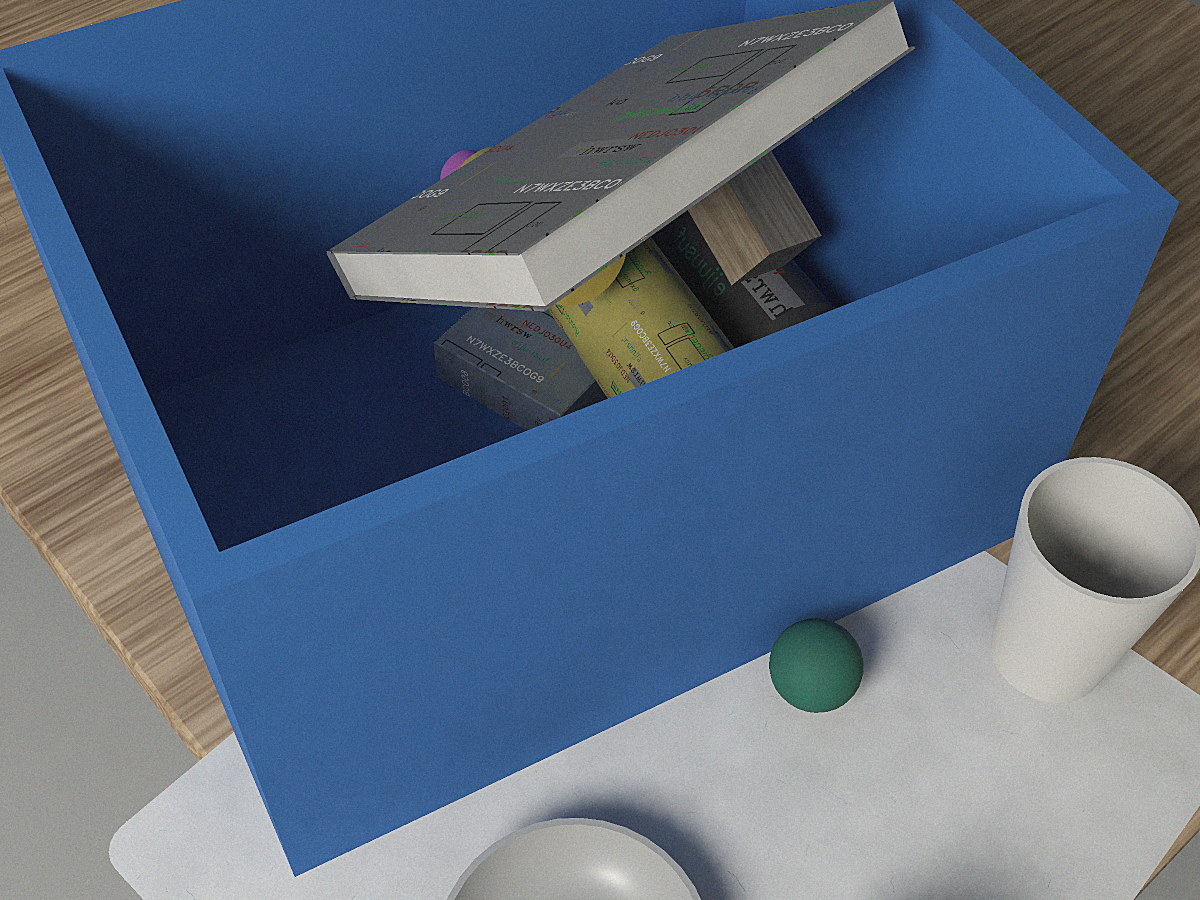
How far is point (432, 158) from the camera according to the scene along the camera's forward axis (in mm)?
760

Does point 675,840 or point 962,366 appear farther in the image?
point 675,840

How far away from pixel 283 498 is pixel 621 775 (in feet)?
0.744

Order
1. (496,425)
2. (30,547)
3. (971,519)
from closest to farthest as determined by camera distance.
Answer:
(971,519) → (496,425) → (30,547)

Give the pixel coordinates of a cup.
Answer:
(1100, 551)

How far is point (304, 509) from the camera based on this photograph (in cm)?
73.9

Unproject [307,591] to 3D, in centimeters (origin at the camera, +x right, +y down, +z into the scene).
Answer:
(-9.5, 4.6, 47.7)

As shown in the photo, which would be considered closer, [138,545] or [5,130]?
[5,130]

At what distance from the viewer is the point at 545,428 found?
1.625 feet

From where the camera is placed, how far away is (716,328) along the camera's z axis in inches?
27.99

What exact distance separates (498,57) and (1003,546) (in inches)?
13.93

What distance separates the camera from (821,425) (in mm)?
562

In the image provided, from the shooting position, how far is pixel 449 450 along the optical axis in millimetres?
764

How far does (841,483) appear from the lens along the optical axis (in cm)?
60.6

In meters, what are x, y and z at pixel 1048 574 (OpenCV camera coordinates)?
(0.186, 0.052, 0.605)

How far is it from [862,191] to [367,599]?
38.1 centimetres

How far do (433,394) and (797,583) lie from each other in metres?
0.239

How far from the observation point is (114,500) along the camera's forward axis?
29.29 inches

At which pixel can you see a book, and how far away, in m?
(617, 161), 0.565 m
